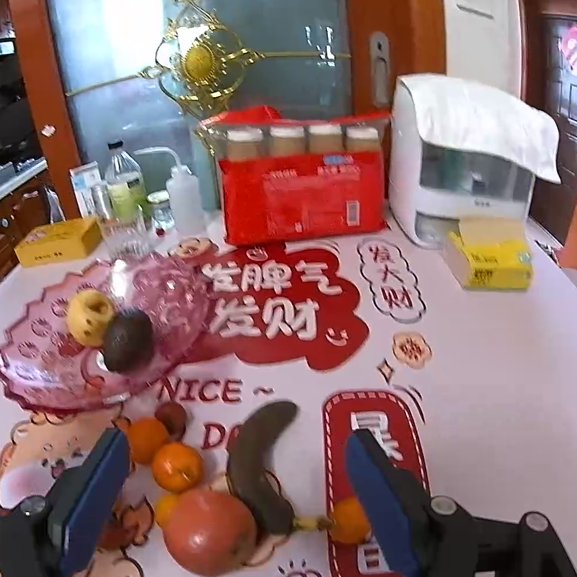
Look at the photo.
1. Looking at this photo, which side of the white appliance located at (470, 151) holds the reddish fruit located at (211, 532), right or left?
left
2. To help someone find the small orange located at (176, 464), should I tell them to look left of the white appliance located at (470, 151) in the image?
yes
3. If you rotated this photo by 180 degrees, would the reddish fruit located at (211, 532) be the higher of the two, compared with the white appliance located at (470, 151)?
yes
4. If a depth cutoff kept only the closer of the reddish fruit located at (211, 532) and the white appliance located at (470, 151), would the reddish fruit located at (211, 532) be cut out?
no
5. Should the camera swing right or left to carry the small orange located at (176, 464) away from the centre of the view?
right
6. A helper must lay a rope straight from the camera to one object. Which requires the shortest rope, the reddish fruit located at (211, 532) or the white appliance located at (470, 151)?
the reddish fruit
